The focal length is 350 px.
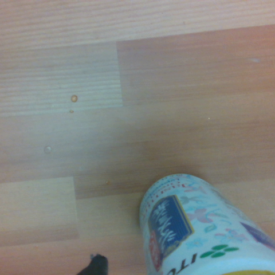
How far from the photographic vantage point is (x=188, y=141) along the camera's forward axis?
0.237 m

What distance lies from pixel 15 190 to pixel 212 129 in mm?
140

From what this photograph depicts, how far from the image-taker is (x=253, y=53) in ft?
0.777

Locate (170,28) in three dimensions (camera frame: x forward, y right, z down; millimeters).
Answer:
(234, 22, -73)

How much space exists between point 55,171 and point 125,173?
0.047m

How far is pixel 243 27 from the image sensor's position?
0.236 meters

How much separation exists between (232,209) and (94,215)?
11.2 cm

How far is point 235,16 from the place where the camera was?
0.236 meters

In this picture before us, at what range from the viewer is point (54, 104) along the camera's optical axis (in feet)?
0.763

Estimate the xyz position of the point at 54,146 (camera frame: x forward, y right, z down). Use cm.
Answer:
(23.3, -5.7, 0.6)

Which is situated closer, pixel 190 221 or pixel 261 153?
pixel 190 221

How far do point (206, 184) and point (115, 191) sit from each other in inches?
2.51

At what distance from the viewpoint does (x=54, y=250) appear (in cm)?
23.6

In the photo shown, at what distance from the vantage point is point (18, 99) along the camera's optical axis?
0.231 m

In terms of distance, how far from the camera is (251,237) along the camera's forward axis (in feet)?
0.382

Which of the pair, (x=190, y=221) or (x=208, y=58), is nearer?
(x=190, y=221)

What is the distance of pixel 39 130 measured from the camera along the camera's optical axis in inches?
9.16

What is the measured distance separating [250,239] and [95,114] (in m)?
0.143

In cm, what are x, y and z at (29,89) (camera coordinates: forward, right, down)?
(23.2, -7.3, -3.2)

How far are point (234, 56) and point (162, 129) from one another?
6.8cm
